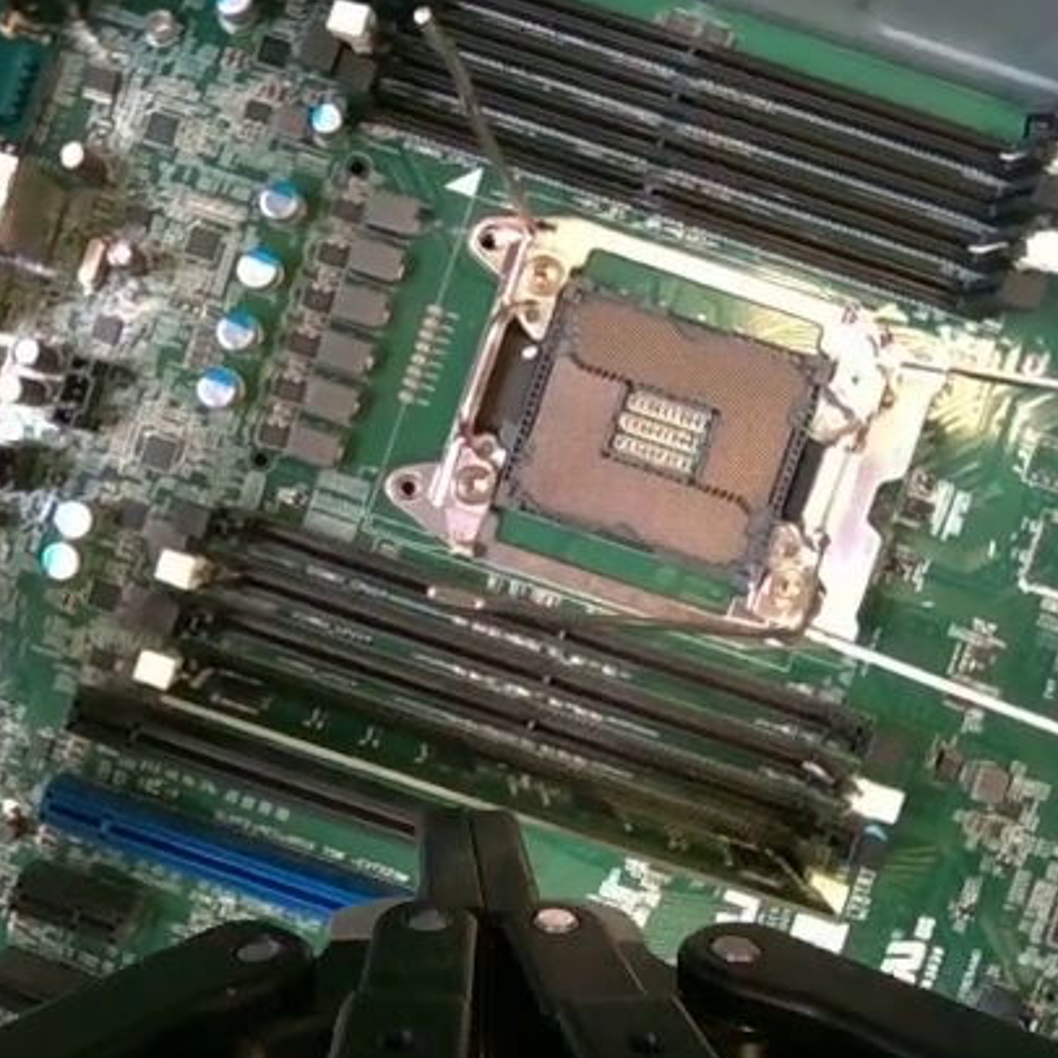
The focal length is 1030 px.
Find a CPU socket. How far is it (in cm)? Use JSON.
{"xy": [657, 426], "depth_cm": 22.0}
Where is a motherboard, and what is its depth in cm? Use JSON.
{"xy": [186, 319], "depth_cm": 22.3}
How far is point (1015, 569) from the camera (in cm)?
21.9
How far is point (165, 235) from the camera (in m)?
0.223
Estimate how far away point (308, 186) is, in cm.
22.2
